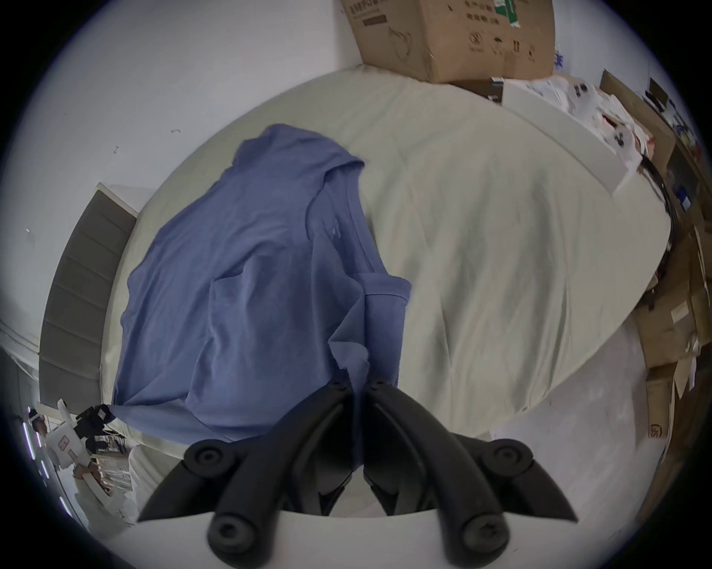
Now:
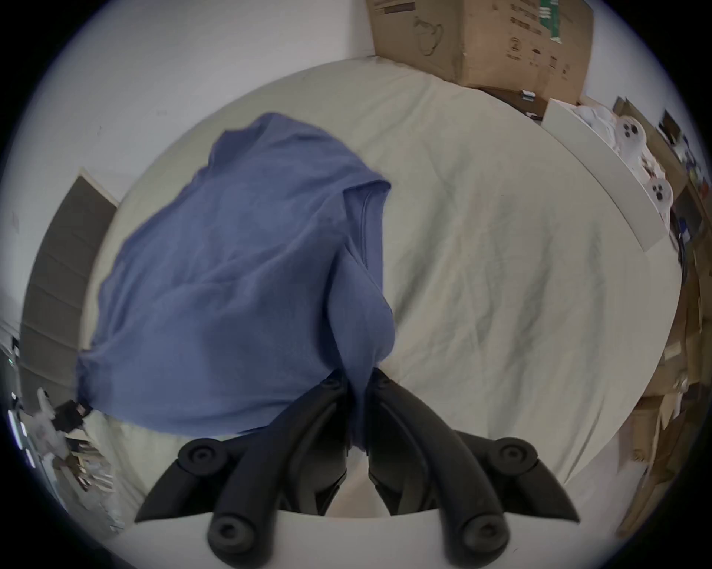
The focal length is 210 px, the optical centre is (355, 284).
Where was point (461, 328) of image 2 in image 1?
[413, 242]
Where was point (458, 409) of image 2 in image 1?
[416, 296]
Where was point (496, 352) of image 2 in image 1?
[443, 256]
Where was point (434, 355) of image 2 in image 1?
[394, 260]
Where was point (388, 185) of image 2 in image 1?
[362, 163]
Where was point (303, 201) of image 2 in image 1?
[306, 182]
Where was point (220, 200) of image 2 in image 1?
[244, 190]
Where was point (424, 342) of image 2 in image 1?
[386, 252]
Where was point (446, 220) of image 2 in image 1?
[403, 181]
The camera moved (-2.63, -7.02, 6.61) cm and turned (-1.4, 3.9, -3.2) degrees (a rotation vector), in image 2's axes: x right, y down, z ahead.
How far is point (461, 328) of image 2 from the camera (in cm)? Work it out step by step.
In image 1: (413, 242)
Lens distortion: too large to triangulate
Depth by eye ~ 12.6 cm
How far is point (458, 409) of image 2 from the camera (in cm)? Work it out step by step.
In image 1: (416, 296)
Lens distortion: too large to triangulate
Depth by eye ~ 10.8 cm
